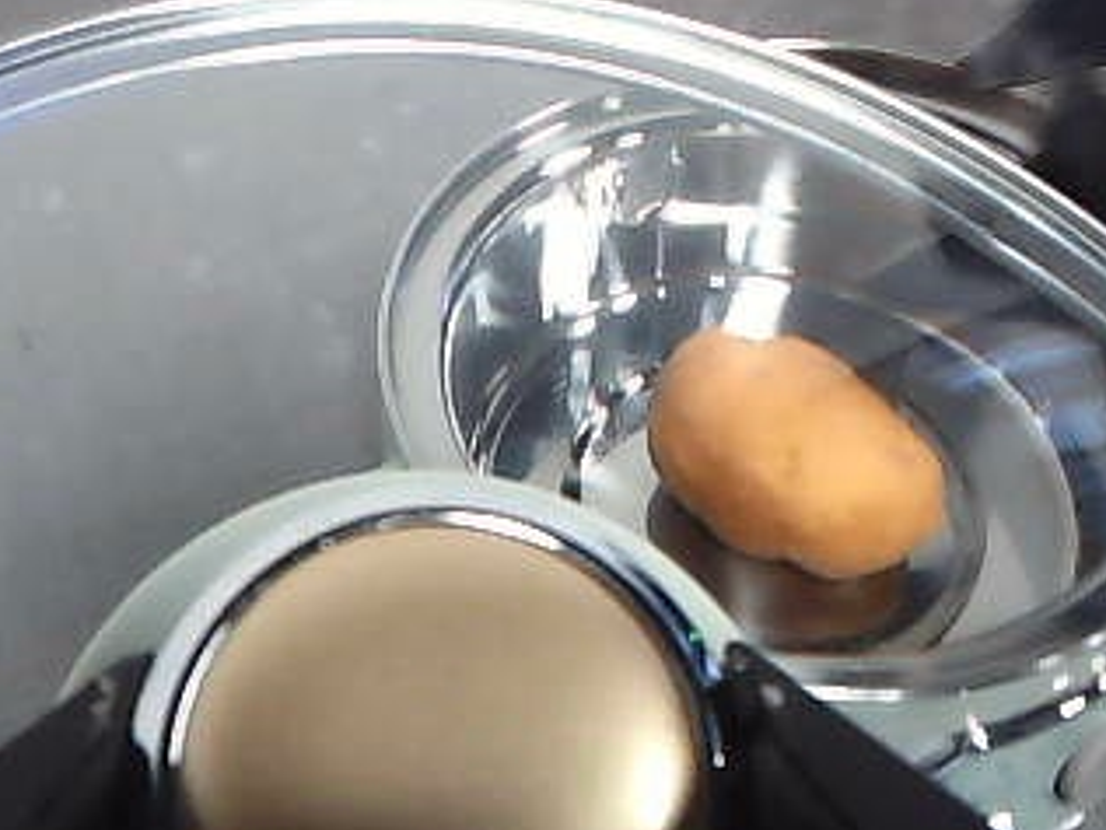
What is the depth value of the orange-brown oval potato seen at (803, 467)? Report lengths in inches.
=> 18.4 in.
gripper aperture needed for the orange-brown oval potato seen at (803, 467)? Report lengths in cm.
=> 6.3 cm.
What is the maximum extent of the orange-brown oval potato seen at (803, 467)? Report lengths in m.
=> 0.093 m.
